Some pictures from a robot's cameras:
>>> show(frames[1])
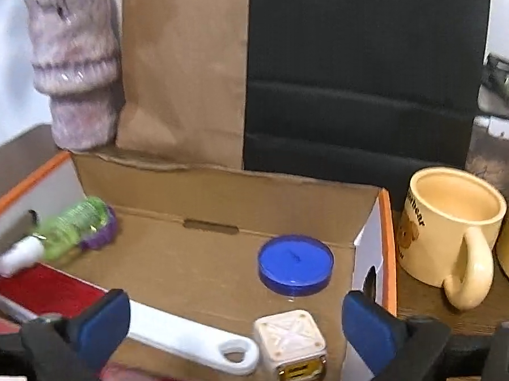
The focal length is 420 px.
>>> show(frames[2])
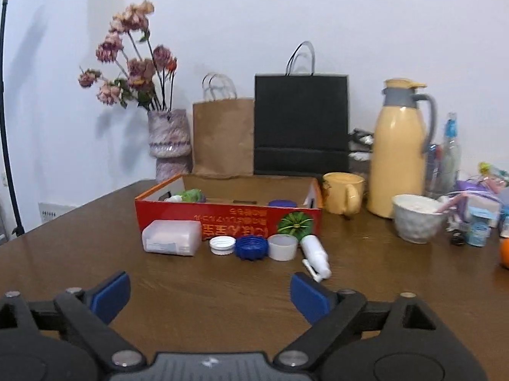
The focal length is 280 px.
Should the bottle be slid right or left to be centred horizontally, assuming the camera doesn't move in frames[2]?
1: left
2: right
1
